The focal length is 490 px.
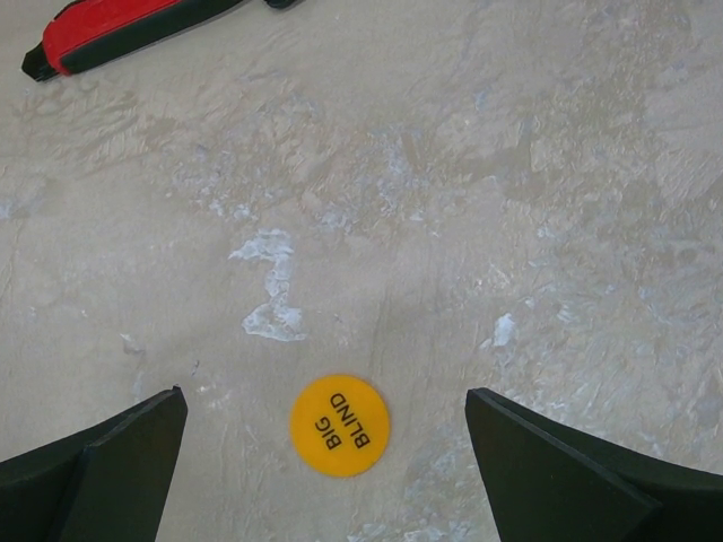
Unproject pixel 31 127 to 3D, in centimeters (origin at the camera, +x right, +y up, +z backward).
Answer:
(-18.9, 8.2, -26.8)

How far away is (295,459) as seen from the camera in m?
0.239

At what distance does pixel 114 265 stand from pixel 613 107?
0.887 ft

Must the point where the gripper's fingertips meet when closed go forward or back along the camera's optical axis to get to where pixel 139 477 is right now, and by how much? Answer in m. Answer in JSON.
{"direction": "back", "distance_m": 0.040}

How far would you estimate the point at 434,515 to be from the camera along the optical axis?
23.3 cm

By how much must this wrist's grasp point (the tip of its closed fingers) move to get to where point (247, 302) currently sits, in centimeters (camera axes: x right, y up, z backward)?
(-4.8, 2.2, -10.4)

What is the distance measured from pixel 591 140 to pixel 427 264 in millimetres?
102

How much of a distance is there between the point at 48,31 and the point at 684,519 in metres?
0.331

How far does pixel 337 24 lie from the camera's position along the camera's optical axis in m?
0.265

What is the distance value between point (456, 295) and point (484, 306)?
0.014 meters

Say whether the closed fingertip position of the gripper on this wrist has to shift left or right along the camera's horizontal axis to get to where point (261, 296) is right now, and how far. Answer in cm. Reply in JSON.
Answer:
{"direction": "left", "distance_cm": 4.1}

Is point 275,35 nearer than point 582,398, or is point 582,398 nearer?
point 582,398

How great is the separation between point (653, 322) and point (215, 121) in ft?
0.797

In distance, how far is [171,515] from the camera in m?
0.239

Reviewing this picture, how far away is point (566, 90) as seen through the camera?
0.254m

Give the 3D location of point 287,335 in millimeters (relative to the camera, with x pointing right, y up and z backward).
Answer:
(-38, -33, -247)

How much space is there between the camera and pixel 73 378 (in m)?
0.250

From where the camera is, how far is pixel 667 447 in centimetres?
23.1

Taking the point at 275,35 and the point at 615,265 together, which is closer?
the point at 615,265

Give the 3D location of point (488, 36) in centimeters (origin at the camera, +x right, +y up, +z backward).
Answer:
(6.6, 12.2, -26.0)

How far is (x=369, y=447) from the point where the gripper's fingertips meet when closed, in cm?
10.3

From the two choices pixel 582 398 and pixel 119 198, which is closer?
pixel 582 398

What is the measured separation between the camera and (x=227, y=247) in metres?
0.254

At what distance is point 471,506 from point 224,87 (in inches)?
9.80

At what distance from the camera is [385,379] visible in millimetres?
242
